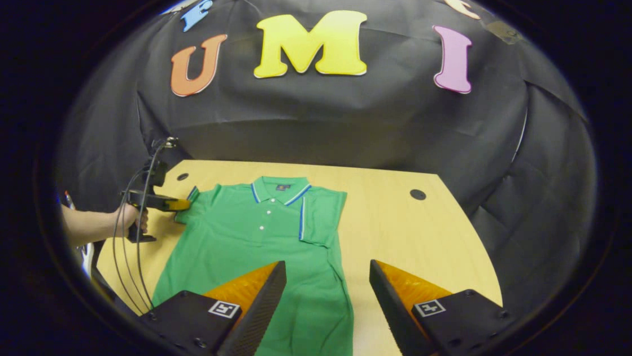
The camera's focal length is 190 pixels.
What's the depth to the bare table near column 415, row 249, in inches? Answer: The z-distance from the camera to the bare table near column 415, row 249 is 12.3in.
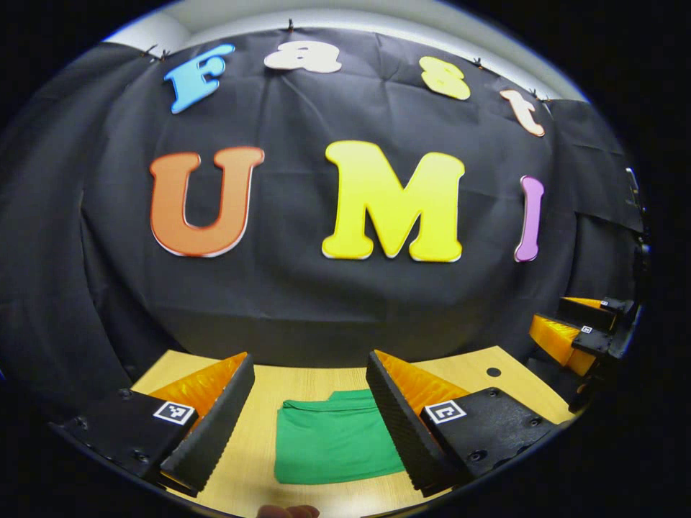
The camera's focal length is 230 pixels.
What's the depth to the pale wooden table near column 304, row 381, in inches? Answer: The z-distance from the camera to the pale wooden table near column 304, row 381 is 18.5in.
